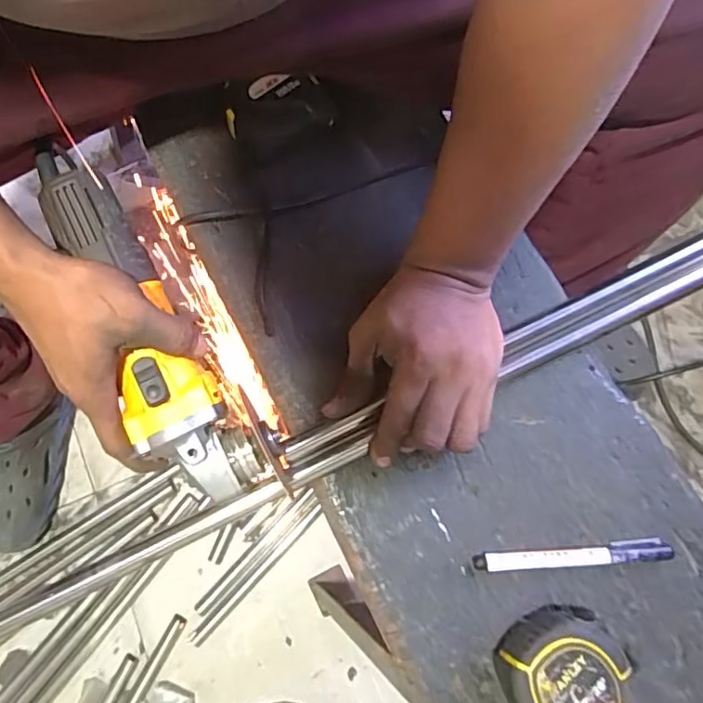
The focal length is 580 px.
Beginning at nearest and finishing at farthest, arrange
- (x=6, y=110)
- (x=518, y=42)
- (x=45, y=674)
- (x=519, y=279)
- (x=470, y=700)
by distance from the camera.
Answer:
(x=518, y=42) < (x=6, y=110) < (x=470, y=700) < (x=519, y=279) < (x=45, y=674)

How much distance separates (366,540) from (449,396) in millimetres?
132

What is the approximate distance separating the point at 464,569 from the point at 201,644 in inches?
19.29

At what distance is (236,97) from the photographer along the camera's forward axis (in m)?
0.46

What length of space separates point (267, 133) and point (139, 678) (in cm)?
71.1

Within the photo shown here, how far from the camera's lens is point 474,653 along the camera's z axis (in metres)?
0.44

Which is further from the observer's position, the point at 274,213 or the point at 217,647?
the point at 217,647

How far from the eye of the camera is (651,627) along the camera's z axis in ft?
1.47

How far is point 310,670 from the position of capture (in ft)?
2.58

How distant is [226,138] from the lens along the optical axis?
0.49m

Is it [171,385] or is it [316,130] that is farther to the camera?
[316,130]

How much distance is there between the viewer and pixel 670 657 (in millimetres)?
446

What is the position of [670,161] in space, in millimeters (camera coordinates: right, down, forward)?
(272, -168, 532)

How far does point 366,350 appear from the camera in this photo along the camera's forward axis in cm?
43.5

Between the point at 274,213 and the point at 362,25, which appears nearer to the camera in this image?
the point at 362,25

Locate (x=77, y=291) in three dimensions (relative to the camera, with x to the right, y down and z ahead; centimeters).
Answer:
(-17.1, -3.8, 33.9)

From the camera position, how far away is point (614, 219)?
589 millimetres

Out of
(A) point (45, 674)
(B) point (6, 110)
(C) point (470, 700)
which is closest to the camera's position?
(B) point (6, 110)

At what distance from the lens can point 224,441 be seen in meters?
0.40

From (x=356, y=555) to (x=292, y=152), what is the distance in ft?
1.04

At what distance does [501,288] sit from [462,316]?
8.5 centimetres

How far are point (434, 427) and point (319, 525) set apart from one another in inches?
18.66

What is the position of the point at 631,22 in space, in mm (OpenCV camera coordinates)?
(136, -163, 295)
